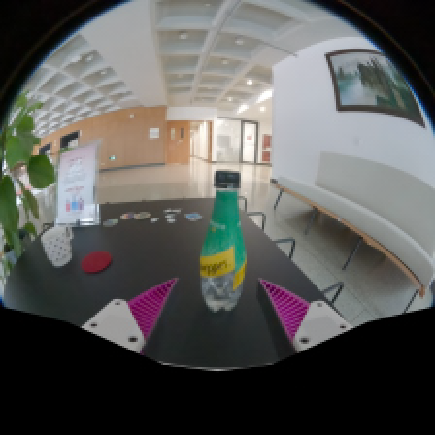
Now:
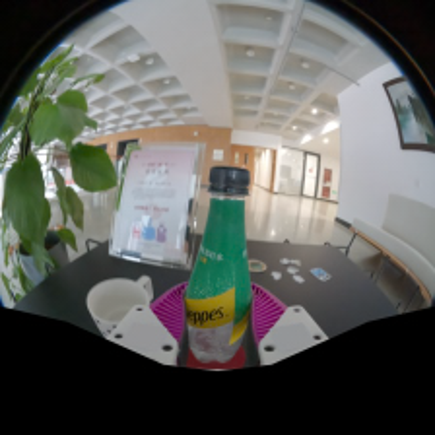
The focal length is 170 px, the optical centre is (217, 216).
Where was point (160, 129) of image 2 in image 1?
[98, 117]
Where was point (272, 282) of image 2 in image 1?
[149, 224]
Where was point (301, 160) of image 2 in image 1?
[239, 128]
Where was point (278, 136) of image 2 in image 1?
[214, 108]
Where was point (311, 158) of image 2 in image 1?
[249, 126]
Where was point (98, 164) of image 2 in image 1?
[43, 167]
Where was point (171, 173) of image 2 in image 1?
[83, 163]
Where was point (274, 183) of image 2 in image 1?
[212, 153]
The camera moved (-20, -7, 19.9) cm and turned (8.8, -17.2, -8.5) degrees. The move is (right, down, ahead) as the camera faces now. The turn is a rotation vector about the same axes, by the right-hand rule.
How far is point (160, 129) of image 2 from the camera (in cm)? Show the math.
Same point in image 1: (98, 117)
Lens distortion: too large to triangulate
Depth by eye ≈ 665.1 cm
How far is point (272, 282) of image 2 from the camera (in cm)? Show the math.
Same point in image 1: (149, 224)
Lens distortion: too large to triangulate
Depth by eye ≈ 37.5 cm
